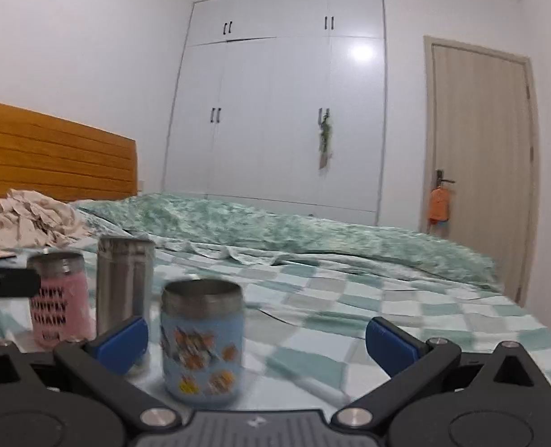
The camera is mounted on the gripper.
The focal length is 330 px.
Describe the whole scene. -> A bedroom is seen from low down over a bed with a checked sheet and a rumpled green cover, with a wooden headboard on the left. Three cups stand close together on the left side, near an open black gripper with blue pads. Behind the bed are tall white cupboards and a closed light wooden door with something orange hanging from its handle.
Which has the lower depth value, point 20,203 or point 486,114? -> point 20,203
How far is the blue cartoon cup seen at 203,342 located from point 20,203 in cm? No need to be exact. Just the number. -> 110
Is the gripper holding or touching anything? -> The gripper's jaws are open and it doesn't appear to be holding anything.
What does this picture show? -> It shows three cups standing on a bed with a green and white checked sheet, seen from just behind a black gripper.
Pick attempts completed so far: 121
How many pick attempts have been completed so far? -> 121 pick attempts
Is the blue cartoon cup seen at 203,342 nearer the camera than point 53,343, or is it the reverse? -> blue cartoon cup seen at 203,342
